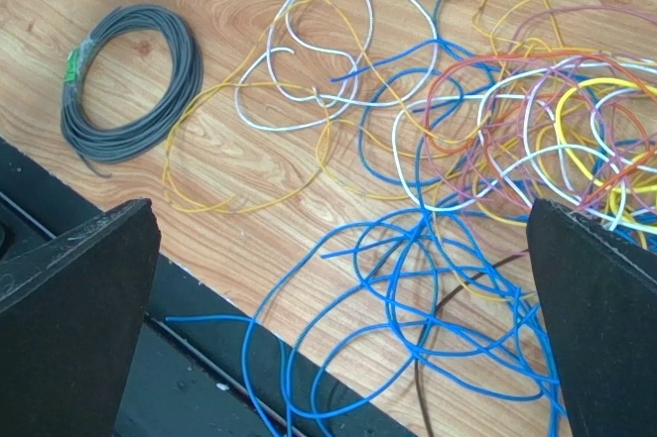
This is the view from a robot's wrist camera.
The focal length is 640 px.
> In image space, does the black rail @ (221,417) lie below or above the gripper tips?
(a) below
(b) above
a
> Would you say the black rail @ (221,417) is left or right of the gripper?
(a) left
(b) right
a
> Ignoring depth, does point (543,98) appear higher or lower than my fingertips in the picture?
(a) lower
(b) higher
b
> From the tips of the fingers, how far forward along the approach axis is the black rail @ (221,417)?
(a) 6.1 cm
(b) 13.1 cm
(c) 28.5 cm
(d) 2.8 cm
d
